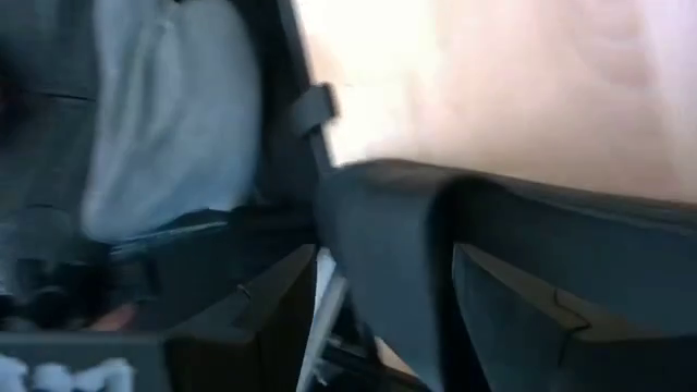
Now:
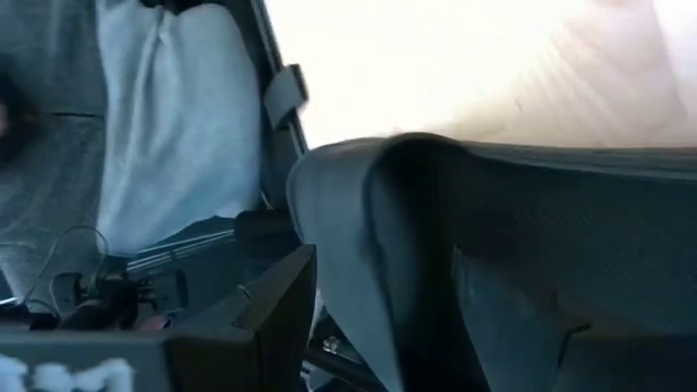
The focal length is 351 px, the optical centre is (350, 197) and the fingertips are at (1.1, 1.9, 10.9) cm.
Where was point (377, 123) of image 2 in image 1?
[401, 138]
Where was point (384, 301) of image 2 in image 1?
[437, 309]
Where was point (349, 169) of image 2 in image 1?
[406, 195]
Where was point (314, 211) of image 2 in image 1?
[360, 224]
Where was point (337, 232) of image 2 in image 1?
[386, 244]
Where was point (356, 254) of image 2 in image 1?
[412, 270]
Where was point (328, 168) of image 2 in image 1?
[383, 192]
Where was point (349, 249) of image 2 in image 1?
[402, 264]
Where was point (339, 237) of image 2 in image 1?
[390, 253]
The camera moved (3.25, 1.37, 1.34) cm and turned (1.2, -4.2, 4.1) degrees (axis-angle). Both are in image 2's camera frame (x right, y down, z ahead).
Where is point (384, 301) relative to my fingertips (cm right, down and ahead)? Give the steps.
In image 1: (437, 309)
Lens distortion: small
Without the rotation = (437, 309) rotated by (-1.2, 4.2, -4.1) degrees = (474, 312)
Parallax in x = 474 - 384 = 90 px
Pixels from centre = 474 - 350 = 124 px
Depth = (focal length * move right - pixels from centre * move ahead) / parallax = (351 * 3.25 - 124 * 1.34) / 90 = (1140.75 - 166.16) / 90 = 974.59 / 90 = 10.8 cm
Right of the camera = (x - centre x) * depth / focal length = (384 - 350) * 10.8 / 351 = 1.0 cm
Down from the camera = (y - centre y) * depth / focal length = (301 - 197) * 10.8 / 351 = 3.2 cm
From the fingertips = (right, down, depth) - fingertips = (1.0, 3.2, 10.8) - (1.1, 1.9, 10.9) = (-0.1, 1.3, -0.1) cm
Would closing now pinch that exact spot? maybe
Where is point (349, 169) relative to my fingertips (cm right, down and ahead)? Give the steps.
In image 1: (406, 195)
Lens distortion: small
Without the rotation = (406, 195) rotated by (-1.2, 4.2, -4.1) degrees = (433, 197)
Parallax in x = 433 - 349 = 84 px
Pixels from centre = 433 - 350 = 83 px
Depth = (focal length * move right - pixels from centre * move ahead) / parallax = (351 * 3.25 - 83 * 1.34) / 84 = (1140.75 - 111.22) / 84 = 1029.53 / 84 = 12.3 cm
Right of the camera = (x - centre x) * depth / focal length = (349 - 350) * 12.3 / 351 = 0.0 cm
Down from the camera = (y - centre y) * depth / focal length = (169 - 197) * 12.3 / 351 = -1.0 cm
From the fingertips = (right, down, depth) - fingertips = (0.0, -1.0, 12.3) - (1.1, 1.9, 10.9) = (-1.1, -2.9, 1.4) cm
Would closing now pinch that exact spot? no
